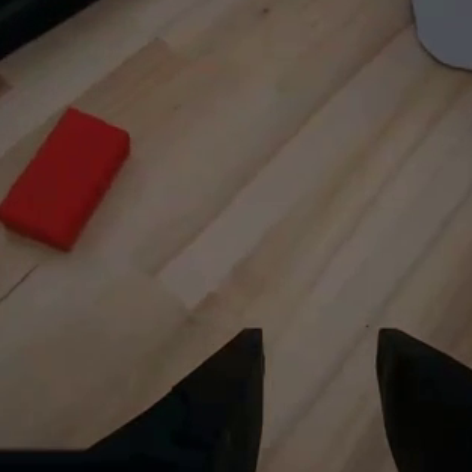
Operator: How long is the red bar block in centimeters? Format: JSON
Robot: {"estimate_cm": 6.3}
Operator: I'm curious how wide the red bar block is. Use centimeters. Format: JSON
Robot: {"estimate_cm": 3.3}
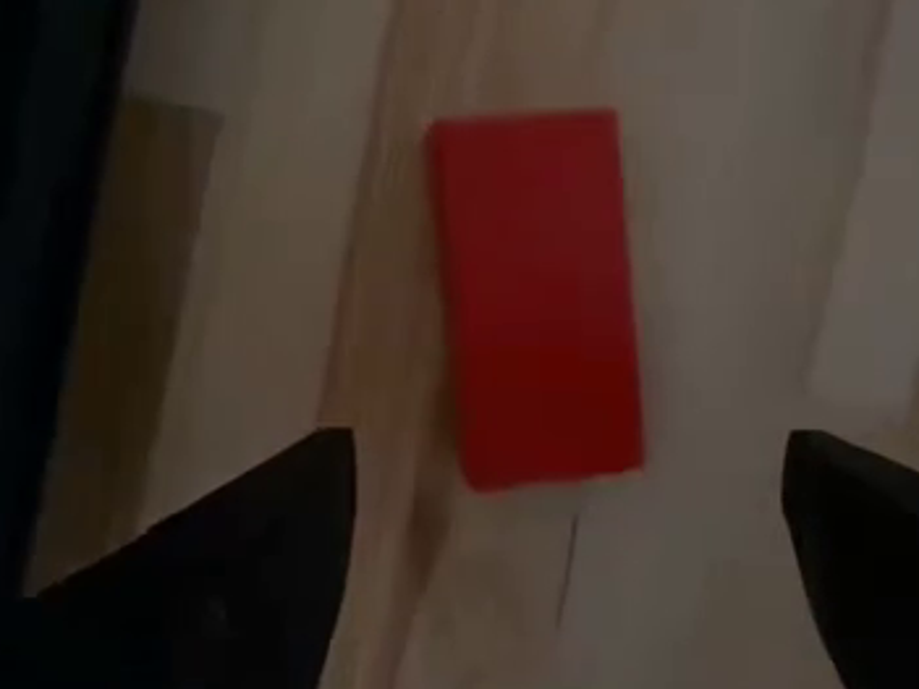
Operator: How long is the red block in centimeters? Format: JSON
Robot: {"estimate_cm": 5.8}
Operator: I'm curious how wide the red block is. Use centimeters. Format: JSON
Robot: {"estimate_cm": 3.1}
